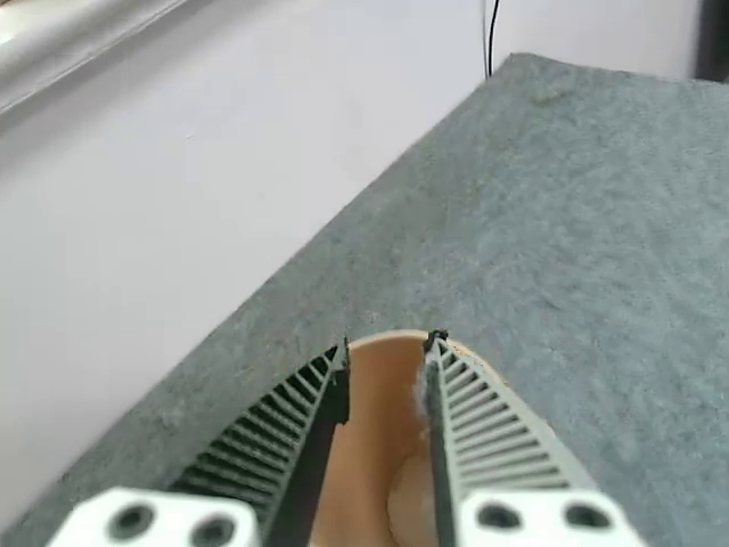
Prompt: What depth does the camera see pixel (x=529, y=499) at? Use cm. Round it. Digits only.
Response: 8

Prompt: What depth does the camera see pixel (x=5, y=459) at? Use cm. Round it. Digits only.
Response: 38

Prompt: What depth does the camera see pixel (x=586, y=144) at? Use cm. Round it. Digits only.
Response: 48

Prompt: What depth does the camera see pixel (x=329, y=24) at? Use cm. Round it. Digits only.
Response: 42

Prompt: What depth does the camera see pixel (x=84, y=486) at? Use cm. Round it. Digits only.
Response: 40

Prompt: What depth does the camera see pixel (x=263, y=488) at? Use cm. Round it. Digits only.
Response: 9

